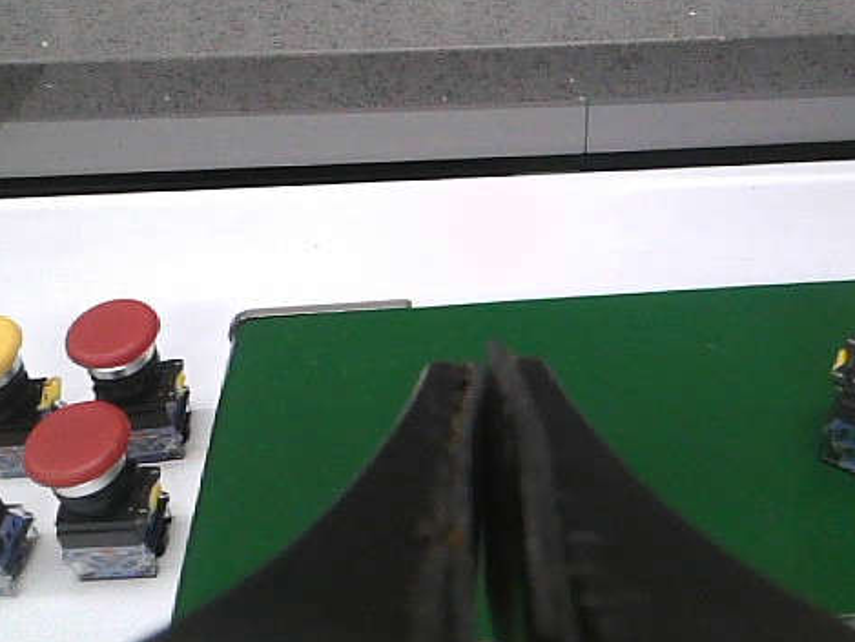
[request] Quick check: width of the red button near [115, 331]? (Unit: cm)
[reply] 3.6 centimetres
